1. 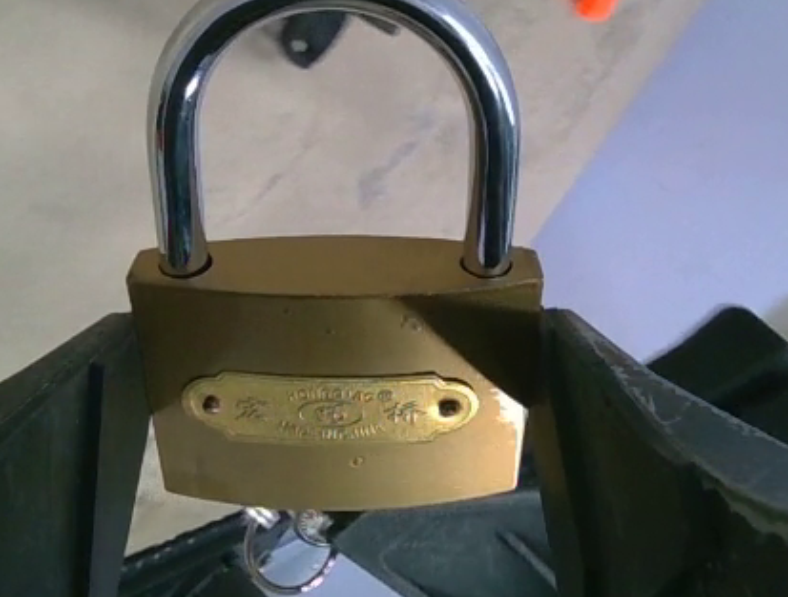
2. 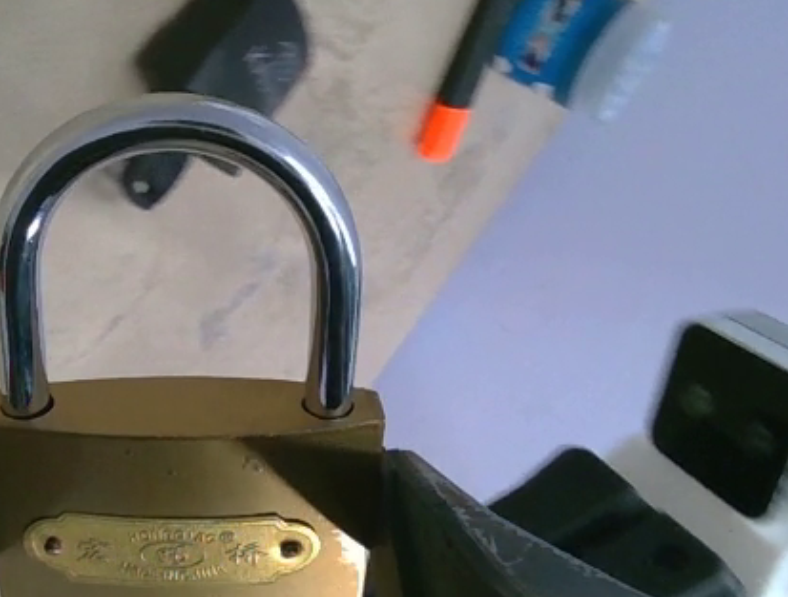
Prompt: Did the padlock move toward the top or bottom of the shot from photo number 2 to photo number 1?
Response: top

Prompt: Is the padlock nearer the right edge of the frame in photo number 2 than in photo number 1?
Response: no

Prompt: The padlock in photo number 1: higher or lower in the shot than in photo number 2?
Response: higher

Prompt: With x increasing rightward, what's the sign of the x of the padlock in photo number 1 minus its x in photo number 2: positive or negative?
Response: positive

